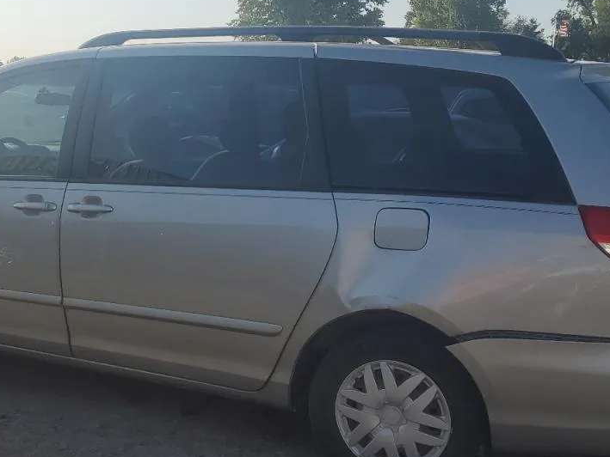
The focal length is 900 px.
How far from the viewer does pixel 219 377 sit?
13.4ft

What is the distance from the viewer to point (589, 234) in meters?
3.45

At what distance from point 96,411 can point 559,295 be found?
2.43 meters

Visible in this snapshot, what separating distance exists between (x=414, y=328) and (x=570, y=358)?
60 centimetres

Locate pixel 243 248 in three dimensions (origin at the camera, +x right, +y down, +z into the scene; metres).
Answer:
(-0.27, 0.09, 3.89)

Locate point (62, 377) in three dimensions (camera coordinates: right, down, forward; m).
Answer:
(-1.40, 0.86, 5.06)

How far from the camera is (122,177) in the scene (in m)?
4.23

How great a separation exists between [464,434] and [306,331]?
76cm

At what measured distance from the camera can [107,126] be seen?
14.3 feet

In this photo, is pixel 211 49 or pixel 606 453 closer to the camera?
pixel 606 453

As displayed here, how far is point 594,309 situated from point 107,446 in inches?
88.6

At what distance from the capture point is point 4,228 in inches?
174

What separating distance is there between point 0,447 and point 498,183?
2535 mm

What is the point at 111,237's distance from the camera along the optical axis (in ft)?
13.7

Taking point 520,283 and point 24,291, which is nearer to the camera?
point 520,283

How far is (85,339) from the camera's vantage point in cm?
434

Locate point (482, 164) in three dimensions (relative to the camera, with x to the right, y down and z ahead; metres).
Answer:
(0.70, -0.25, 3.69)

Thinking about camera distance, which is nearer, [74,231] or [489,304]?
[489,304]

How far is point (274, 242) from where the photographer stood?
3839 millimetres

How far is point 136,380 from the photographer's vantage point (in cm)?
499

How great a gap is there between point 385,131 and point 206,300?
108 cm
